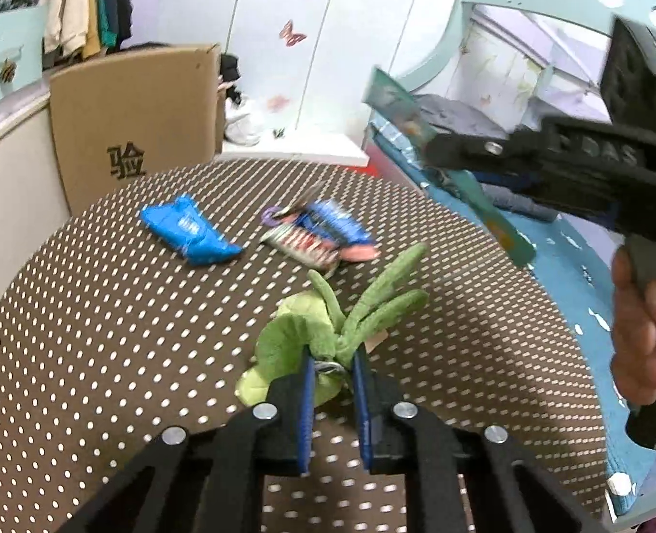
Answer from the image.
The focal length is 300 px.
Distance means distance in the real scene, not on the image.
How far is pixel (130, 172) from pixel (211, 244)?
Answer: about 64.0 cm
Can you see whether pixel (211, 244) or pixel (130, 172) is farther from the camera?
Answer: pixel (130, 172)
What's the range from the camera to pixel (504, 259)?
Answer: about 31.5 cm
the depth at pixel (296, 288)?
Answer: about 21.6 cm
